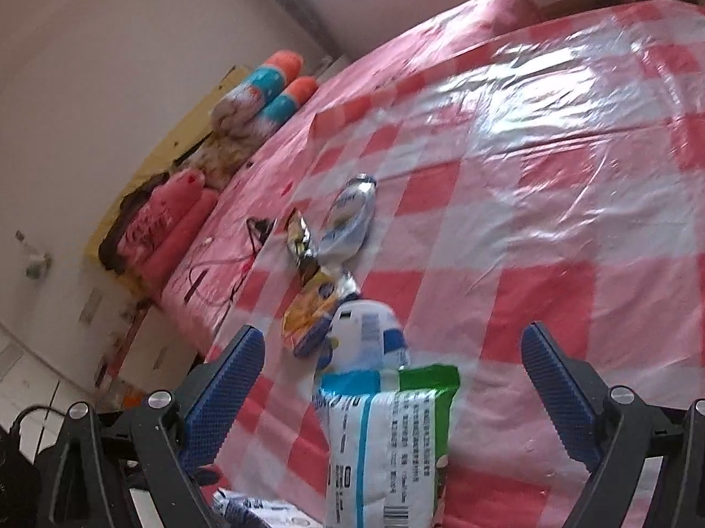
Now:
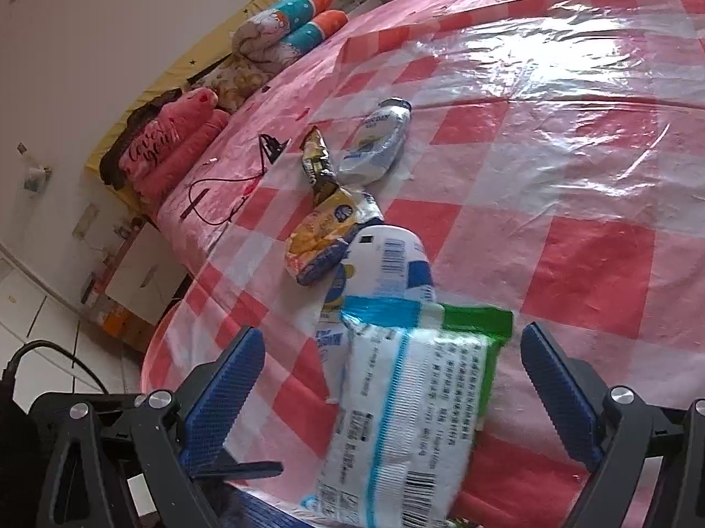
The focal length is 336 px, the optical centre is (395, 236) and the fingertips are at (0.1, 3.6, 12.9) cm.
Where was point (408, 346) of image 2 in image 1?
[370, 409]
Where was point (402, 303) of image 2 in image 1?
[366, 373]
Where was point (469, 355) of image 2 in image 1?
[420, 408]
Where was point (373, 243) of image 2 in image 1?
[351, 317]
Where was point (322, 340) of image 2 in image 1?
[317, 403]
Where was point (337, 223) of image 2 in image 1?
[322, 300]
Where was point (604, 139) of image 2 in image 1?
[545, 185]
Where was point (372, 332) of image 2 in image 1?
[342, 401]
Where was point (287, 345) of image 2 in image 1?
[292, 410]
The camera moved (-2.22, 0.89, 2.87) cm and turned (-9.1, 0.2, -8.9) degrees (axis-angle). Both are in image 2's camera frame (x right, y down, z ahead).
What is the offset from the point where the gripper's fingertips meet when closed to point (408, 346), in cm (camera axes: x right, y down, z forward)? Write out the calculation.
Match in image 1: (370, 409)
Lens distortion: too large to triangulate
Depth ≈ 12.0 cm
Right of the camera ≈ 0.5 cm
Down from the camera ≈ 4.1 cm
Offset = (right, down, depth) − fingertips = (0.5, 4.1, 12.0) − (0.1, 3.6, 12.9) = (0.4, 0.5, -0.9) cm
Between the fingers? yes
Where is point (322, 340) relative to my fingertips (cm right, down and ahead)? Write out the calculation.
Match in image 1: (317, 403)
Lens distortion: too large to triangulate
Depth ≈ 15.8 cm
Right of the camera ≈ -3.6 cm
Down from the camera ≈ 5.2 cm
Offset = (right, down, depth) − fingertips = (-3.6, 5.2, 15.8) − (0.1, 3.6, 12.9) = (-3.7, 1.6, 2.9) cm
Between the fingers? no
